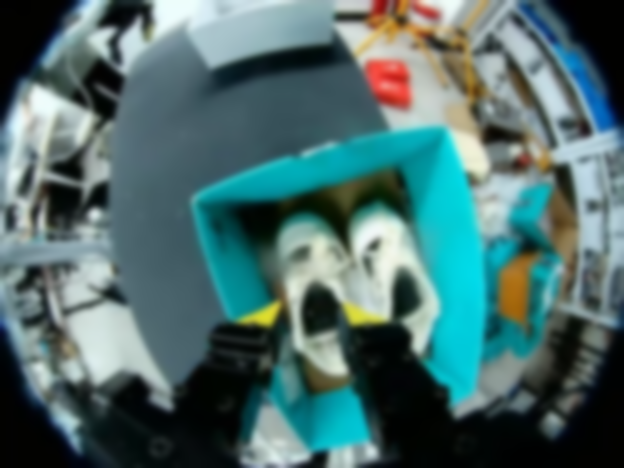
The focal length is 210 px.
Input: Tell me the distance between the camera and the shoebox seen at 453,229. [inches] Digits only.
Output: 8.5
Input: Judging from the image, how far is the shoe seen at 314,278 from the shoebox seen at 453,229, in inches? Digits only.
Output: 7.4
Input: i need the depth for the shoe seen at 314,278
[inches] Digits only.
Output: 9.8
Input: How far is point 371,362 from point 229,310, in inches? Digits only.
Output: 6.2
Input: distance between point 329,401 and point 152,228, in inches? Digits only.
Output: 19.5
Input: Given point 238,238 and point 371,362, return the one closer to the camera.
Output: point 371,362
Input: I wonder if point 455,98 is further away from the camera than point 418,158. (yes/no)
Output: Yes.
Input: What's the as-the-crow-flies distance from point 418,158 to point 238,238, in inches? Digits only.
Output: 10.8
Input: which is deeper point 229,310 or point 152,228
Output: point 152,228
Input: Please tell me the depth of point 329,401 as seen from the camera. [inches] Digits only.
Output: 11.7
